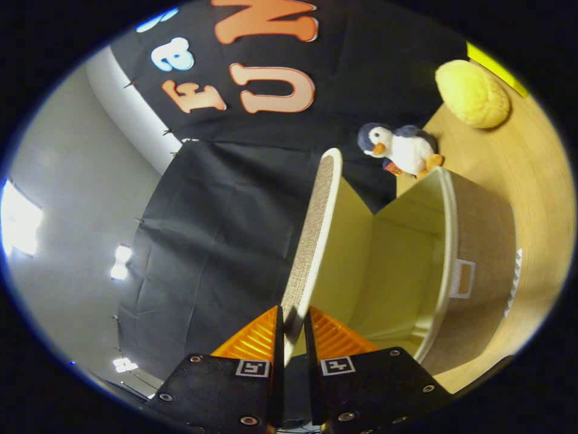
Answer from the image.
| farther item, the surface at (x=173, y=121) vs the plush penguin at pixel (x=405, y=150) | the surface at (x=173, y=121) |
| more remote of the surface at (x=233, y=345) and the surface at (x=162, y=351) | the surface at (x=162, y=351) |
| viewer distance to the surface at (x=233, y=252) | 0.984 m |
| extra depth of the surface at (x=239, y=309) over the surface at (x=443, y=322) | 0.777 m |
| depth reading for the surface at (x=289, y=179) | 1.074 m |
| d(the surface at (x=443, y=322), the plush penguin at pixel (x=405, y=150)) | 0.454 m |
